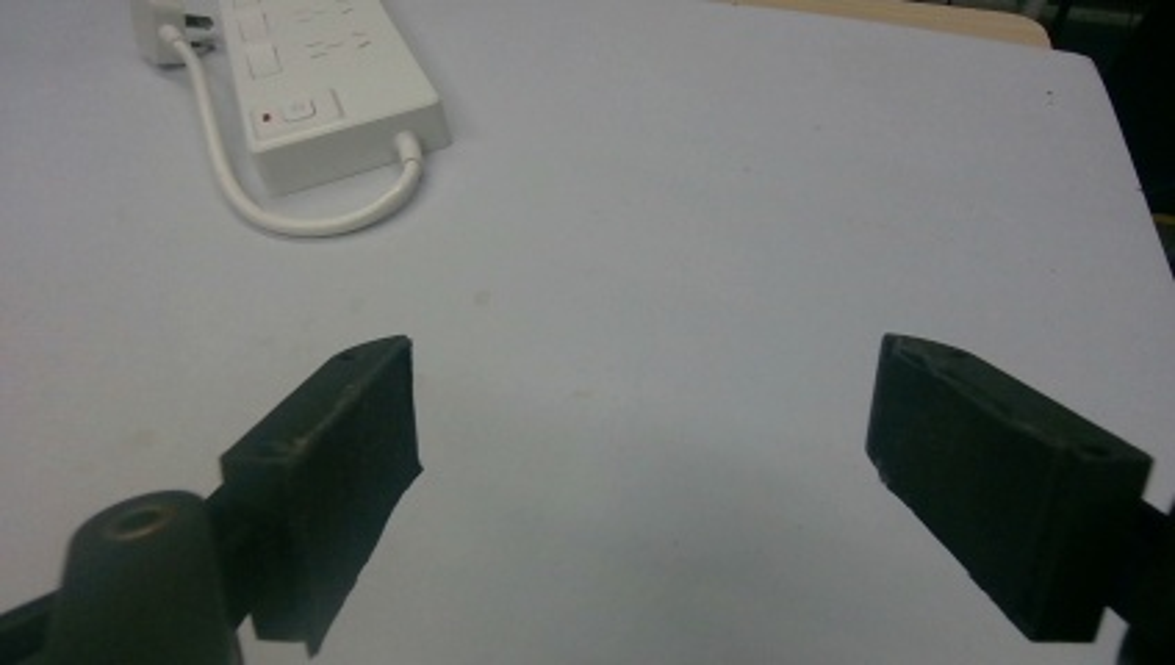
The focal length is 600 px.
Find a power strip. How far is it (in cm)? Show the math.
Pixel: (336, 90)
Edges: (240, 101), (408, 53)
Apparent size = √((408 − 240)² + (101 − 53)²) = 175 px
Physical size ≈ 8.2 cm
Depth = focal length × physical size / apparent size = 600 × 8.2 / 175 = 28.1 cm
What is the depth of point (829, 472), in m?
0.182
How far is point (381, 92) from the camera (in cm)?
27.9
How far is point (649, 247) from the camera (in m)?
0.245
